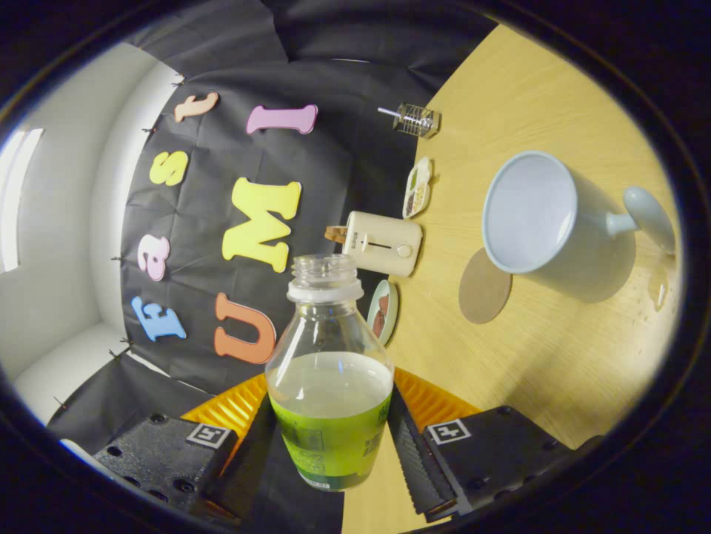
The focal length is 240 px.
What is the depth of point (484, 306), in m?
0.24
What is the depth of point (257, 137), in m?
0.74
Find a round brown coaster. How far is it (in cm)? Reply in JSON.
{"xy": [483, 288], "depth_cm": 25.1}
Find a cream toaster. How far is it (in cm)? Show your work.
Position in the image: (384, 242)
Endpoints: (344, 237), (419, 251)
Apparent span = √((419 − 344)² + (251 − 237)²) = 76 px
Physical span ≈ 16.0 cm
Distance from the camera = focal length × physical span ÷ apparent span = 240 × 16.0 ÷ 76 = 50.5 cm
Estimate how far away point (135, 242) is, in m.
0.91
